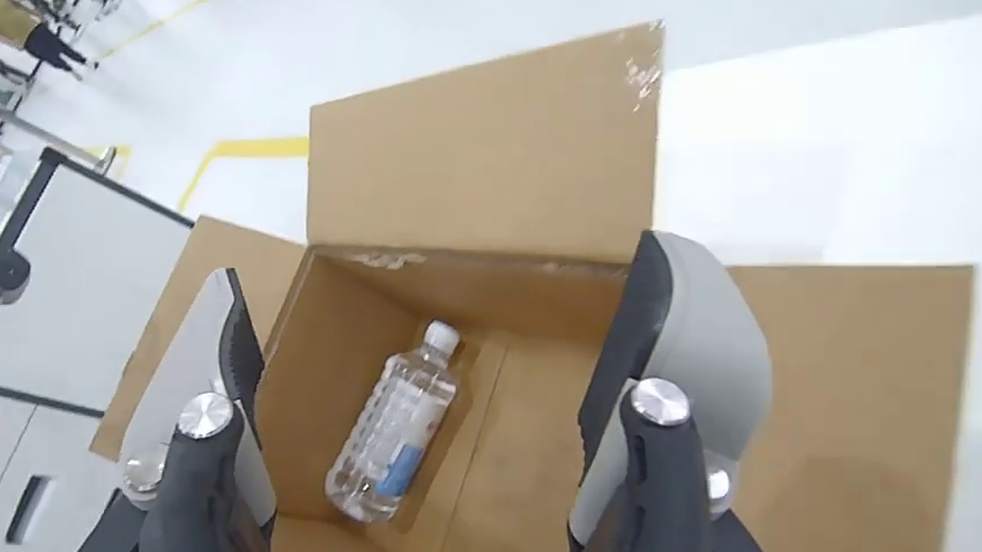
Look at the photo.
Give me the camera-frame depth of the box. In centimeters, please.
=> 34.4
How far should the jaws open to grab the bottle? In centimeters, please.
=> 6.1
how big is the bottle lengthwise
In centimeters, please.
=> 17.7
